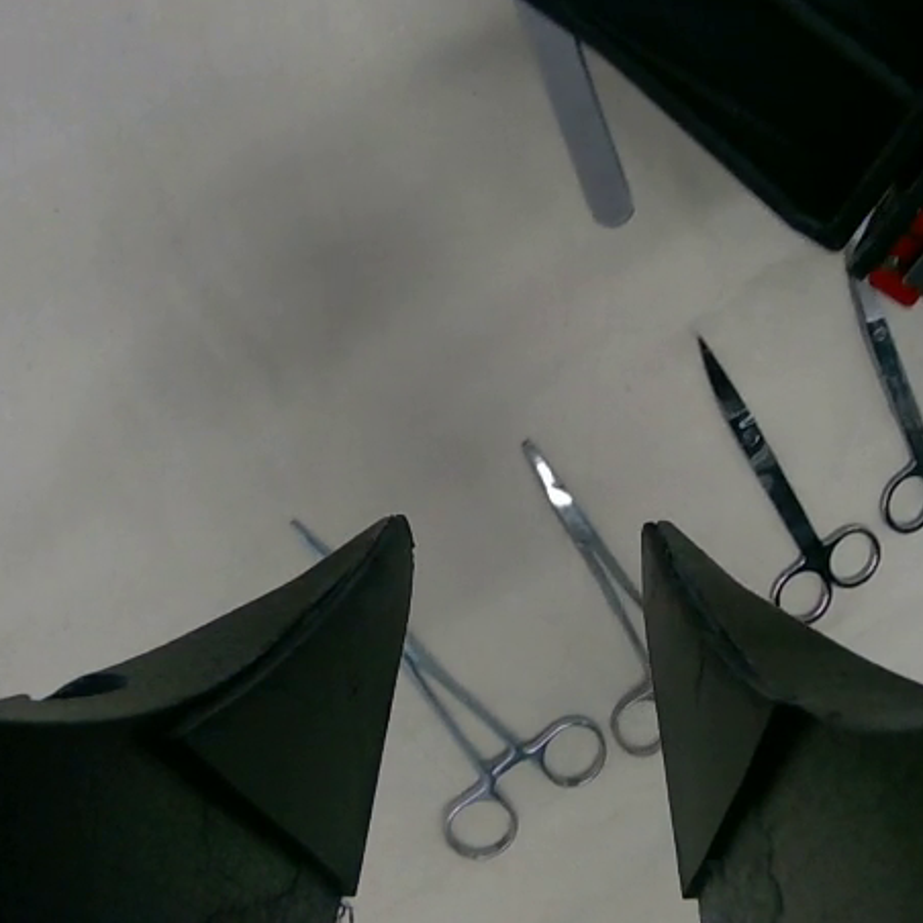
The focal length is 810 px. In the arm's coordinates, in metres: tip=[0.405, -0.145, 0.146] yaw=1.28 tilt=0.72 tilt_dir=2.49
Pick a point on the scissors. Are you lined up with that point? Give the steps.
Scissors: at (611, 578)
Going straight down, the gripper lands at: (434, 414)
Offset right in the image ≈ 0.065 m
Offset up in the image ≈ -0.066 m
Image right, in the arm's axes = (cos(yaw), sin(yaw)) = (cos(1.28), sin(1.28)) = (0.287, 0.958)
Image up, in the arm's axes = (-sin(yaw), cos(yaw)) = (-0.958, 0.287)
Move = offset right × image right + offset up × image up = 0.065 × (0.287, 0.958) + (-0.066) × (-0.958, 0.287) = (0.082, 0.043) m
Target = tip + move = (0.405, -0.145) + (0.082, 0.043) = (0.487, -0.102) m
Distance to move = √(0.082² + 0.043²) = 0.093 m
Lined up (within 0.02 m)? 0.093 ≥ 0.02, so no
